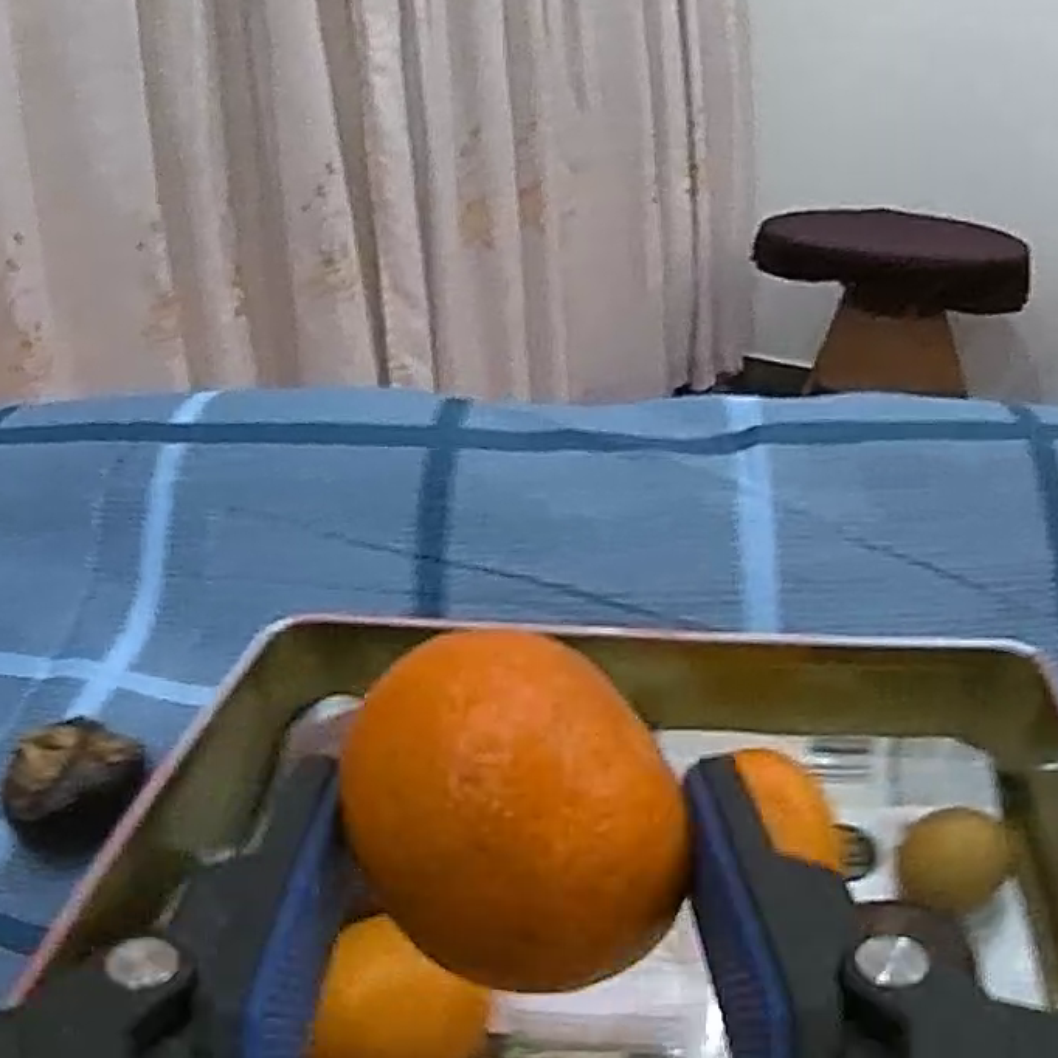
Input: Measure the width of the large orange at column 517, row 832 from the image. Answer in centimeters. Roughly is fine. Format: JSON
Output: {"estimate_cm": 4}
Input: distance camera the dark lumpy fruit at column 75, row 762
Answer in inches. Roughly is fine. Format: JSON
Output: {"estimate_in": 9}
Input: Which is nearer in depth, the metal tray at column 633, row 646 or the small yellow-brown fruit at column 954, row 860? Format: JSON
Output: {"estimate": "small yellow-brown fruit"}
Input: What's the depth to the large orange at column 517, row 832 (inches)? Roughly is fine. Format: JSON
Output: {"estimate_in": 4}
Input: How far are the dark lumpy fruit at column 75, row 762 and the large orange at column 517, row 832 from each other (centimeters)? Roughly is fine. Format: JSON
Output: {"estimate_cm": 18}
